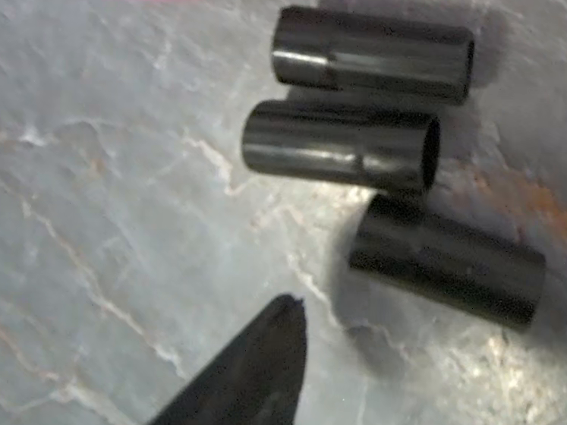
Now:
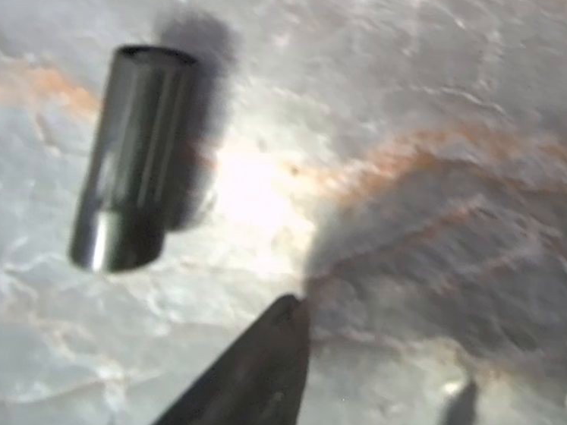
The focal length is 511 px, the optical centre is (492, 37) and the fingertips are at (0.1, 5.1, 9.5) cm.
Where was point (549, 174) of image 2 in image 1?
out of view
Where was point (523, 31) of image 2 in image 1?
out of view
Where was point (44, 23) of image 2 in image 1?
[551, 145]
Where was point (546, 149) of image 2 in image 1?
out of view
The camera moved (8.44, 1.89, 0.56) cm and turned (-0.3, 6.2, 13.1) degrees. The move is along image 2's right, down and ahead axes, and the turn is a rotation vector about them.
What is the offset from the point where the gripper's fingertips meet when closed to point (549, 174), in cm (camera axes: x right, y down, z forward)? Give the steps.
Match in image 1: out of view, so can't triangulate
Depth ~ 9.5 cm
Right of the camera = (x - centre x) * depth / focal length = (549 - 492) * 9.5 / 511 = 1.1 cm
Down from the camera = (y - centre y) * depth / focal length = (174 - 37) * 9.5 / 511 = 2.5 cm
From the fingertips = (right, down, depth) - fingertips = (1.1, 2.5, 9.5) - (0.1, 5.1, 9.5) = (1.0, -2.6, 0.0) cm
If I closed now, would that point be between the fingertips? no
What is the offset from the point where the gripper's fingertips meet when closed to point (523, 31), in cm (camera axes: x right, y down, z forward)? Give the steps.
Match in image 1: out of view, so can't triangulate
Depth ~ 9.2 cm
Right of the camera = (x - centre x) * depth / focal length = (523 - 492) * 9.2 / 511 = 0.6 cm
Down from the camera = (y - centre y) * depth / focal length = (31 - 37) * 9.2 / 511 = -0.1 cm
From the fingertips = (right, down, depth) - fingertips = (0.6, -0.1, 9.2) - (0.1, 5.1, 9.5) = (0.5, -5.2, -0.3) cm
If I closed now, would that point be between the fingertips? no
